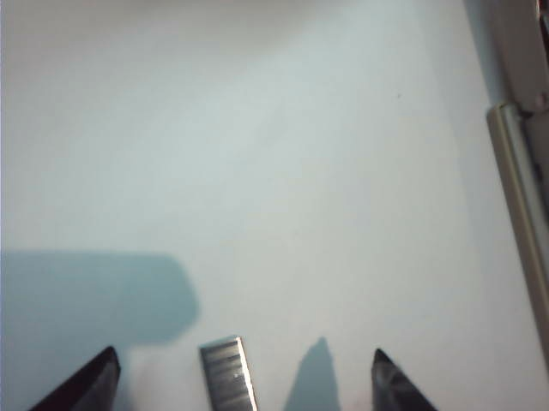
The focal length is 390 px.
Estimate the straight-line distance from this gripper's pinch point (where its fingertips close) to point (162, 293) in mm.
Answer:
44

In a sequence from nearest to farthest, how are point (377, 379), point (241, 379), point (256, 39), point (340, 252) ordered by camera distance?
point (377, 379) → point (241, 379) → point (340, 252) → point (256, 39)

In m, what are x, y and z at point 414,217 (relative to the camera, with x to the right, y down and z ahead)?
(0.052, 0.004, 0.152)

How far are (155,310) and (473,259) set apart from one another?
11.8cm

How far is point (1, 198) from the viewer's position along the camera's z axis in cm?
12.6

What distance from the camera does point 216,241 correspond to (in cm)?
13.5

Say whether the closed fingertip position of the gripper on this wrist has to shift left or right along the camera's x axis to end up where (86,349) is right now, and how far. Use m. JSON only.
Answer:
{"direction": "left", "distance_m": 0.049}

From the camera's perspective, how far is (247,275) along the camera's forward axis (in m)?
0.133

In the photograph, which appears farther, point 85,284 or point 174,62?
point 174,62

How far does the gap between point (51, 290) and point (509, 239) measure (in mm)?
166

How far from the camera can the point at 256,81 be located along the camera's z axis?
0.159 meters

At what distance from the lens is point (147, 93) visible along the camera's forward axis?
0.487ft

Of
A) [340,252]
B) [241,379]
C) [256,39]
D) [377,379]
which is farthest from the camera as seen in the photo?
[256,39]

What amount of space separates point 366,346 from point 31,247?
11.4 cm

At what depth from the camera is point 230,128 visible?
15.0cm

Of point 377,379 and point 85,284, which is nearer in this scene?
point 377,379

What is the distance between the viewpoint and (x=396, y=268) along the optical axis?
144mm

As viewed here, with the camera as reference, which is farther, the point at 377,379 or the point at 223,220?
the point at 223,220

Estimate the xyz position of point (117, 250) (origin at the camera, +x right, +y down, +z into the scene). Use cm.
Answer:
(-5.4, 1.4, 12.8)

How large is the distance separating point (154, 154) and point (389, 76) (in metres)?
0.106

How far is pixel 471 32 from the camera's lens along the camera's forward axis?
191 millimetres

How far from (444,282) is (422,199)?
0.108 feet

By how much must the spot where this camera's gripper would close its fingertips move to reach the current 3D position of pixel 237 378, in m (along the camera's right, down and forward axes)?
(-0.005, 0.016, 0.027)

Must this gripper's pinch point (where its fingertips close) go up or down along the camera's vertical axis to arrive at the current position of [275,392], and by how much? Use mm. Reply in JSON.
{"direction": "down", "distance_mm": 21}

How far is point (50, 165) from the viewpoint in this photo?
133 mm

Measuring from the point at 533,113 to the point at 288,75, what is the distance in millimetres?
102

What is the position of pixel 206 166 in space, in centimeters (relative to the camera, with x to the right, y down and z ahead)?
(-2.8, -1.5, 14.3)
